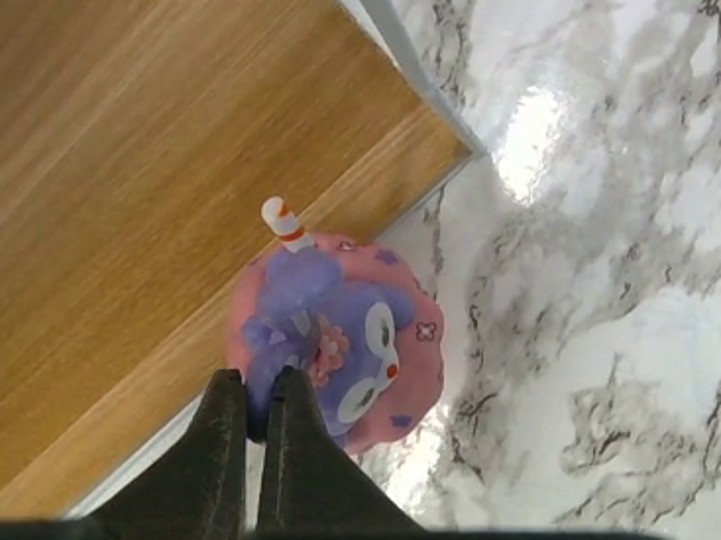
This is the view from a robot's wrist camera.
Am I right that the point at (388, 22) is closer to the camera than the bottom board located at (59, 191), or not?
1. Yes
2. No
1
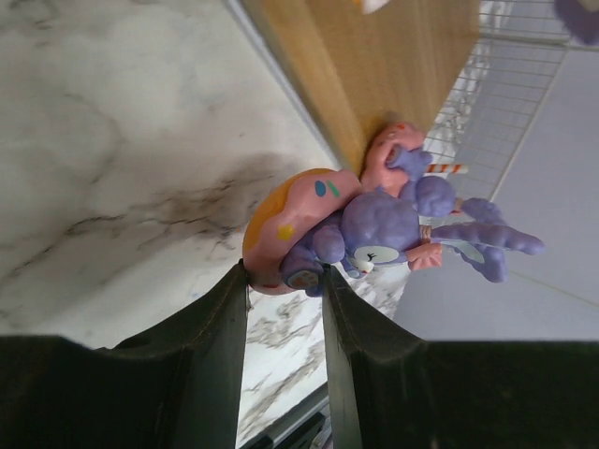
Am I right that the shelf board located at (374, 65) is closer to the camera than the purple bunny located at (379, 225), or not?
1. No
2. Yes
1
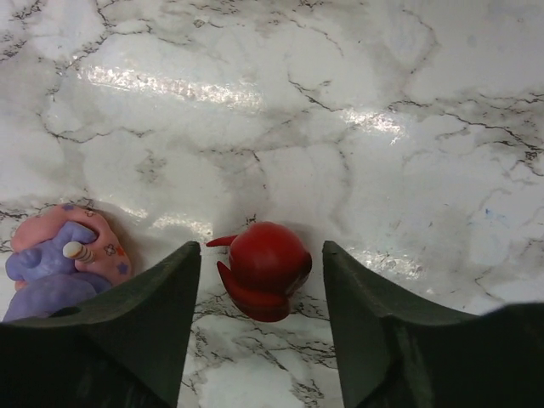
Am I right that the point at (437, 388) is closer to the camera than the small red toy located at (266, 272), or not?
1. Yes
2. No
1
